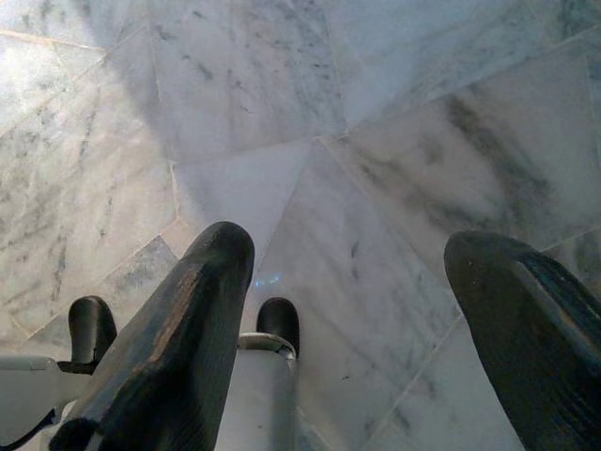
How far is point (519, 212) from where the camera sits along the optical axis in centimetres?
63.3

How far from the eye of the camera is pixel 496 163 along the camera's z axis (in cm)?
64.0

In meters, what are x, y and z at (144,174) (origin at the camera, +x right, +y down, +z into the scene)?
(-0.268, -0.083, 0.651)

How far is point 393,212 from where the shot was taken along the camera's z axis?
636mm

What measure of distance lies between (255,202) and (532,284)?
588mm

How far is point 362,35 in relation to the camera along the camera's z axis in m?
0.65

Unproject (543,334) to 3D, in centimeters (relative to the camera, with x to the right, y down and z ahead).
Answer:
(4.2, 1.9, 6.5)

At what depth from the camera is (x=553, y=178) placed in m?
0.63

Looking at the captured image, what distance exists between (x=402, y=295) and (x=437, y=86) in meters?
0.36

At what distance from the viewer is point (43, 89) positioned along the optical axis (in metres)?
0.67

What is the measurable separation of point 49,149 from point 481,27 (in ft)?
2.56

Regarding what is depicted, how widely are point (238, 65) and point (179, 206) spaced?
10.44 inches

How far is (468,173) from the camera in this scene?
639mm

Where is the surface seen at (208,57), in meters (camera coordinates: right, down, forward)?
(-0.161, -0.289, 0.662)

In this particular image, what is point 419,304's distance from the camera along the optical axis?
0.62 metres

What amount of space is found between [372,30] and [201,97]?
319 millimetres

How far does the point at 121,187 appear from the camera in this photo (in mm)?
650

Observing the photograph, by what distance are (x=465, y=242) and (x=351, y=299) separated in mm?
548
